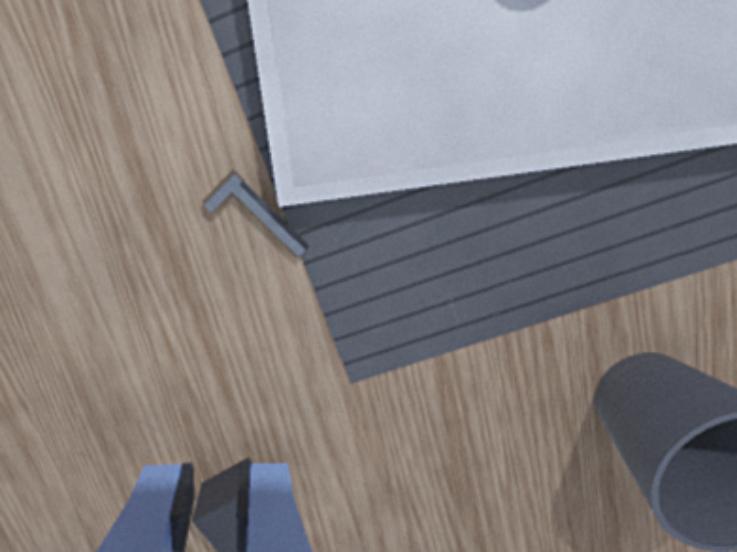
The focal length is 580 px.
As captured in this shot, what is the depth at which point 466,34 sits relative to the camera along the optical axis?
281 mm

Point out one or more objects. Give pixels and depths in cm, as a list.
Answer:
- tray [566,46]: 28.8 cm
- cube [219,511]: 31.5 cm
- hex key [255,210]: 28.9 cm
- cup [722,464]: 33.0 cm

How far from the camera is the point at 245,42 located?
0.892 ft

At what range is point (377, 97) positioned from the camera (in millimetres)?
285

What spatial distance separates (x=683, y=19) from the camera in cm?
29.1

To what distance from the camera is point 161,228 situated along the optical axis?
0.974ft

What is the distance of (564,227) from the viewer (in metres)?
0.32

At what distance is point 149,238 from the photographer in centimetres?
29.8

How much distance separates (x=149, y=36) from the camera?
26.7cm
